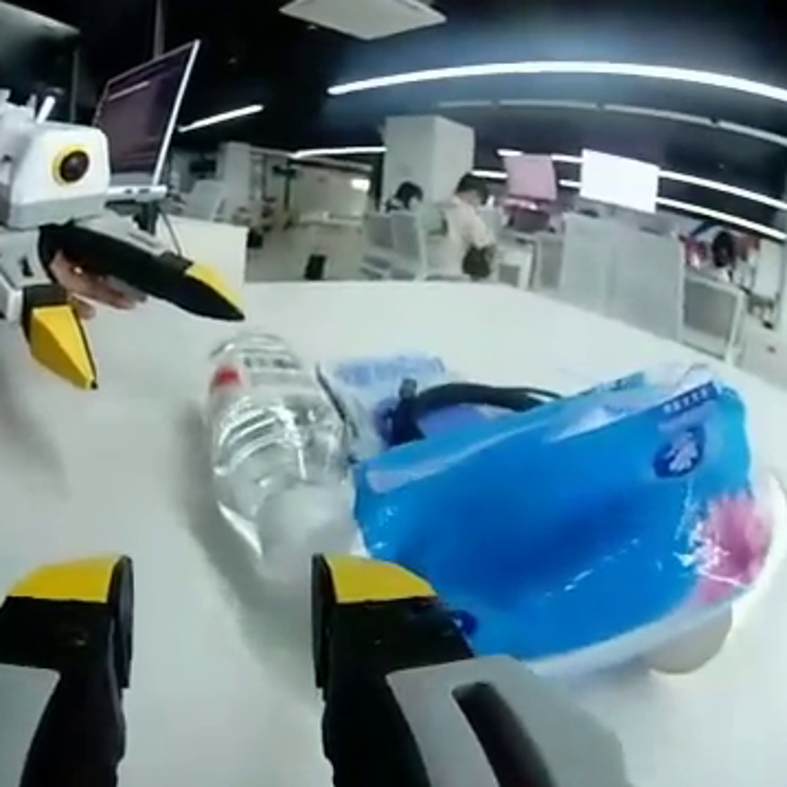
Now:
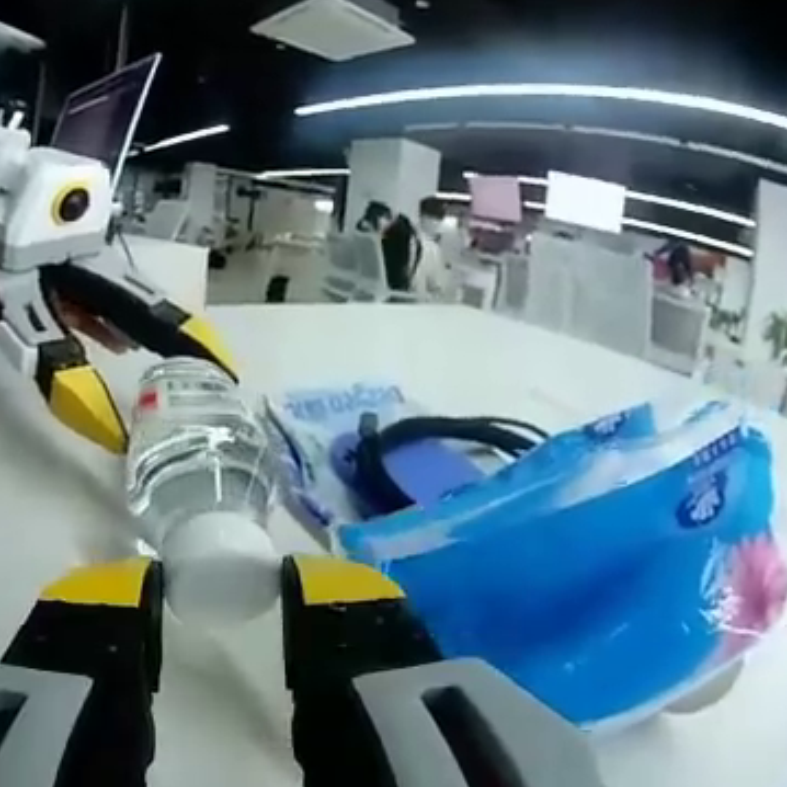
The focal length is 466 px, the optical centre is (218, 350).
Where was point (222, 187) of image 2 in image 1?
[257, 166]
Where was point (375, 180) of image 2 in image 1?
[411, 159]
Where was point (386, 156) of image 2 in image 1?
[421, 134]
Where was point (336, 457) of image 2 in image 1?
[377, 416]
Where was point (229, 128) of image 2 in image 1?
[262, 108]
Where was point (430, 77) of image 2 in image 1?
[462, 55]
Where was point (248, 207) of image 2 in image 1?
[284, 186]
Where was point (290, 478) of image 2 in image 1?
[343, 439]
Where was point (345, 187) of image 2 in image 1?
[381, 165]
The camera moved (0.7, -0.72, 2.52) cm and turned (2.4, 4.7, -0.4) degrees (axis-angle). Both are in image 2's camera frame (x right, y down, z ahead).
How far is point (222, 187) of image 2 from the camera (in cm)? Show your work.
Match in image 1: (257, 166)
Lens distortion: too large to triangulate
Estimated depth ≈ 516.1 cm
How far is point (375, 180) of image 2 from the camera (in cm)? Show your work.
Match in image 1: (411, 159)
Lens distortion: too large to triangulate
Estimated depth ≈ 496.2 cm
